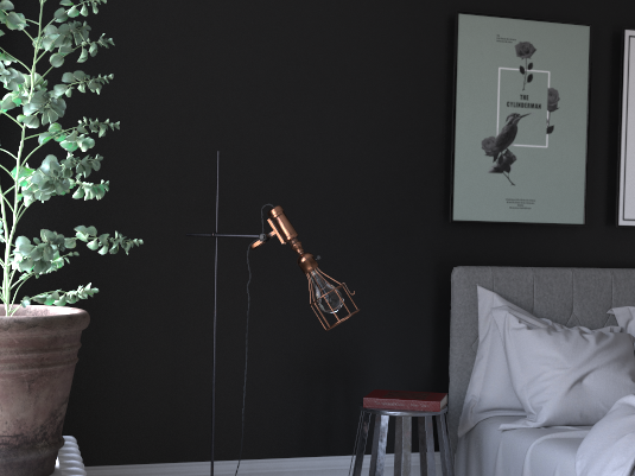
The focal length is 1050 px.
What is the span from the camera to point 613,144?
5.69m

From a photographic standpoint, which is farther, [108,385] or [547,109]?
[547,109]

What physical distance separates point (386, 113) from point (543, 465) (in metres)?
1.95

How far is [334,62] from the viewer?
5.26 metres

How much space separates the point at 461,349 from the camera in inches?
208

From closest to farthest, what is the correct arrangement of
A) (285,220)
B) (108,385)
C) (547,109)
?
(285,220) → (108,385) → (547,109)

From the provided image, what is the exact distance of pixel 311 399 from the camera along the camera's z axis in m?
5.23

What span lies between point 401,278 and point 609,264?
1.21m

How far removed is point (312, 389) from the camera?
523 centimetres

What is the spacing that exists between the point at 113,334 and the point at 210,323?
0.46 m

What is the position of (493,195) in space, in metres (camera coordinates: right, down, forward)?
(0.91, -0.22, 5.44)

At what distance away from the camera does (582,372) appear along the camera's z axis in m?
4.80

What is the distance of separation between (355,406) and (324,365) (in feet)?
0.89

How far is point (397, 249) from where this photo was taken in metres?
5.35

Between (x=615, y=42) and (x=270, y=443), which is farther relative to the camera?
(x=615, y=42)

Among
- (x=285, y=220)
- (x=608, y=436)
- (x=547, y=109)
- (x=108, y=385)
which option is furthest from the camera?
(x=547, y=109)

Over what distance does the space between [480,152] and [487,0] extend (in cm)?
79

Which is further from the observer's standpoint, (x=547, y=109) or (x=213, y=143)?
(x=547, y=109)

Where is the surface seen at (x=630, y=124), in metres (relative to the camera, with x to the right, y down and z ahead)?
(1.69, -0.61, 5.67)

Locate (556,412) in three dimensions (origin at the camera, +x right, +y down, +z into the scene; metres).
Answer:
(1.08, 0.79, 4.71)

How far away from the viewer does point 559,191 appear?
5.55 m

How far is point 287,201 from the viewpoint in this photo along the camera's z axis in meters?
5.19

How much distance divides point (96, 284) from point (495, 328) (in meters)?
1.94
